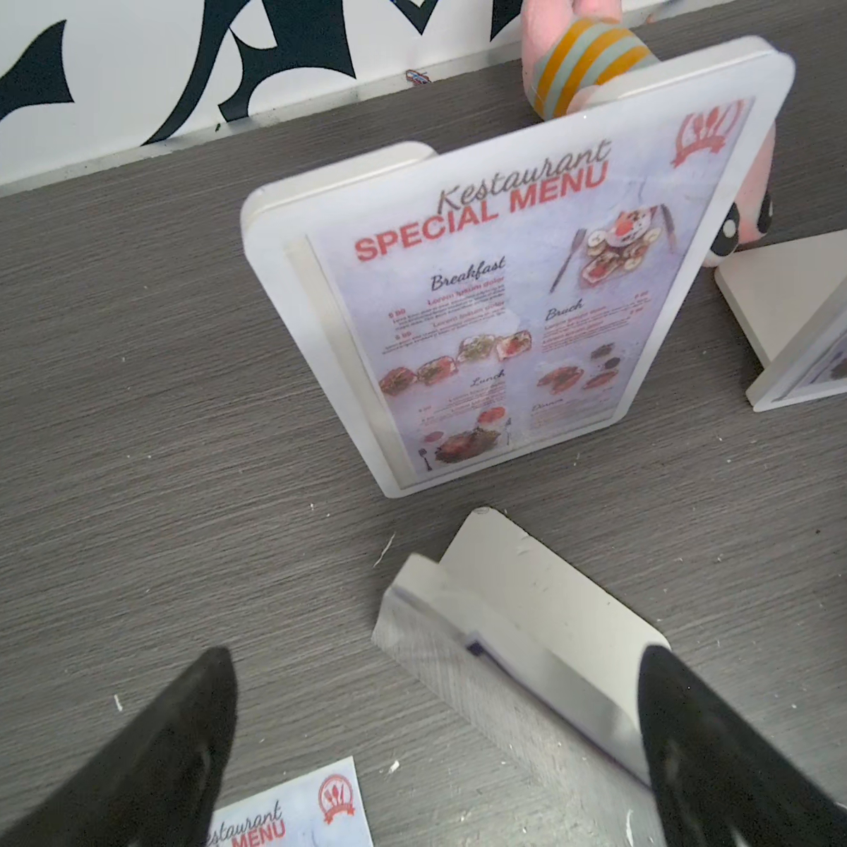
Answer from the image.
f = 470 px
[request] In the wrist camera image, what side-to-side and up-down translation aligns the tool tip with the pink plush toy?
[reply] Right 4.2 in, then up 5.5 in
